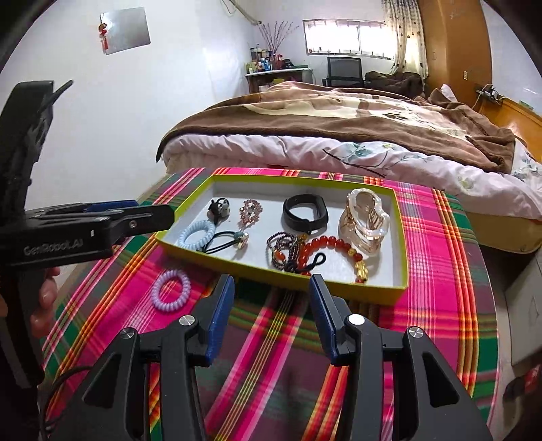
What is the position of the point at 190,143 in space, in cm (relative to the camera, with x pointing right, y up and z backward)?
(-29.9, 32.1, -70.9)

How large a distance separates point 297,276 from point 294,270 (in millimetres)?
27

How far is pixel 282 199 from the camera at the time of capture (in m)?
0.302

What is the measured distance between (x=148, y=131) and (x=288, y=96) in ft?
3.361

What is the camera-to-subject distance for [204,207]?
32.3 cm

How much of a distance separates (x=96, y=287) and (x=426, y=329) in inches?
16.37

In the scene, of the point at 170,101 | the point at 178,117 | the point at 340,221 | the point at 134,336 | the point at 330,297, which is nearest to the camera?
the point at 134,336

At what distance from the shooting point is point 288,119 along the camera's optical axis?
2.513ft

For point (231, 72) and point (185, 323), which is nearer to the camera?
point (185, 323)

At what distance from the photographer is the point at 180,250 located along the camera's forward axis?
0.713 ft

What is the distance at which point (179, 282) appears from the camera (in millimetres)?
222

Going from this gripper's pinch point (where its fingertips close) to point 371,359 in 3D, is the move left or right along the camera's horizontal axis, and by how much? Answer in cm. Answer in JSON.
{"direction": "right", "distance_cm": 3.3}

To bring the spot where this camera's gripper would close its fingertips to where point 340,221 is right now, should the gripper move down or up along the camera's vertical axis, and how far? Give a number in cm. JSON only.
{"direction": "up", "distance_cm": 4.5}

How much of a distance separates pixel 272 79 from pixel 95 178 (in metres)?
2.260

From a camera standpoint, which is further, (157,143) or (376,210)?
(157,143)

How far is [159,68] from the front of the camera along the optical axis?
3.558 feet

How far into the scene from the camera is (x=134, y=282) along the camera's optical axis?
227 mm

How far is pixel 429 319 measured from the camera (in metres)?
0.143

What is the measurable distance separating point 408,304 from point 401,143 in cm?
59.6

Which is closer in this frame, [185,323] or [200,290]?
[185,323]

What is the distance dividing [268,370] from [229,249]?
0.476 ft

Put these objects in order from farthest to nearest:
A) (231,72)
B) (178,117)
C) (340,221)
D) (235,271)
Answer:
(231,72), (178,117), (340,221), (235,271)

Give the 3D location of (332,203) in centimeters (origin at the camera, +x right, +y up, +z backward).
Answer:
(8.7, 3.4, -27.9)

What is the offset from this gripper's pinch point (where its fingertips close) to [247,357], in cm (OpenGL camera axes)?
(-2.0, -7.5, -2.5)

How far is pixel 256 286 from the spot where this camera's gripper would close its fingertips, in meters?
0.082

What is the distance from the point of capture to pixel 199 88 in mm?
1534

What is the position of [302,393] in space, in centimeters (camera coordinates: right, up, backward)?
(2.6, -13.0, -12.5)
